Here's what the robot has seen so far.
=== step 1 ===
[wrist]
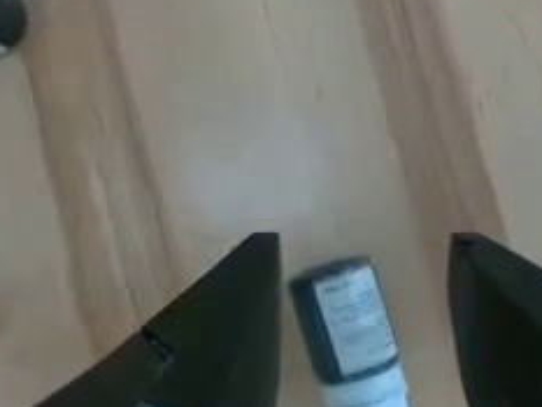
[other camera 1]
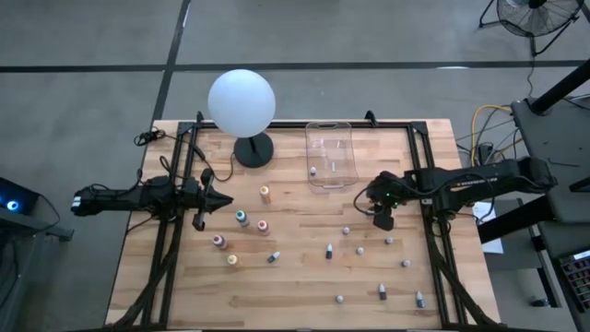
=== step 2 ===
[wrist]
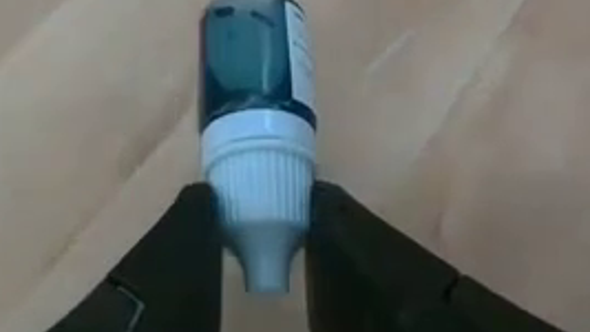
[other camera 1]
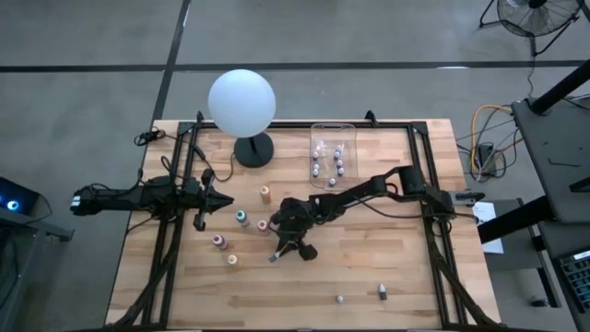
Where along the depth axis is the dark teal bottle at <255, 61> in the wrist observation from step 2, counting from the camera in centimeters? approx. 10.7 cm
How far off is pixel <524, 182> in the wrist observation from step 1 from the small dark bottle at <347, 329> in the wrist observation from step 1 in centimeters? approx. 5.4 cm
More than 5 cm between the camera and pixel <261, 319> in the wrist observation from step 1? yes
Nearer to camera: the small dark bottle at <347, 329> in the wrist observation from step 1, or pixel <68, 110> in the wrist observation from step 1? the small dark bottle at <347, 329> in the wrist observation from step 1
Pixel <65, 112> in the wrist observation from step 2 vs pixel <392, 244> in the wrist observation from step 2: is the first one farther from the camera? yes
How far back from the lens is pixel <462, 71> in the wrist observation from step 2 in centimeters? approx. 14.9 cm
